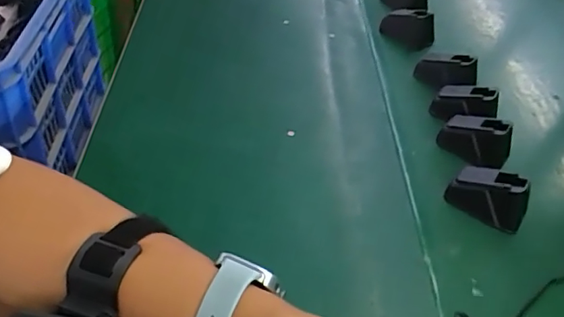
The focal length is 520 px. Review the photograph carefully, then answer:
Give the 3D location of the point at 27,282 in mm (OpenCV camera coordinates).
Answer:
(-159, 78, 325)

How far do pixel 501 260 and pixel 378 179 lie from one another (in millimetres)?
123

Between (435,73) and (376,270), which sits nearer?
(376,270)

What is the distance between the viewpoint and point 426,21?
2.163 ft

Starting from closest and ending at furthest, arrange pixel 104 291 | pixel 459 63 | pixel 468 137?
pixel 104 291 < pixel 468 137 < pixel 459 63

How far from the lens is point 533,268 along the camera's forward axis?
429mm

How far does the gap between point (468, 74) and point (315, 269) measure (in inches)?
11.20

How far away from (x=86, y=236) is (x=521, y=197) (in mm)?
354

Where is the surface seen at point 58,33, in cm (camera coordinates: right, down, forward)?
(-34.9, -19.5, 81.0)

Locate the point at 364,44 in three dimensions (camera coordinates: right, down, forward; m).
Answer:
(0.103, -0.142, 0.646)

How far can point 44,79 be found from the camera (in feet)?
2.481

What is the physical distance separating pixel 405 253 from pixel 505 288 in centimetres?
8.5

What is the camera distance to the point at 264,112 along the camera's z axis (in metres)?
0.550

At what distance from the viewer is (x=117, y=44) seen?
1.572 meters

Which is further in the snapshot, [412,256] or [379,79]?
[379,79]

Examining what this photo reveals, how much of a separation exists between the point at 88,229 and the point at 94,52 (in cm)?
75.8

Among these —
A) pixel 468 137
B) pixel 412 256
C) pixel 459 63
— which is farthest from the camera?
pixel 459 63

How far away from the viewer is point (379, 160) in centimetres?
48.6

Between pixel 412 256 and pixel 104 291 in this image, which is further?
pixel 412 256

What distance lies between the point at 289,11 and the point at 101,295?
491 millimetres

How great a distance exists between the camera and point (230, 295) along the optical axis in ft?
0.989

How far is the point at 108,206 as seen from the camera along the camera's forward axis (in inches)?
13.78

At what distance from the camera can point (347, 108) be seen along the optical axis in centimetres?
54.2
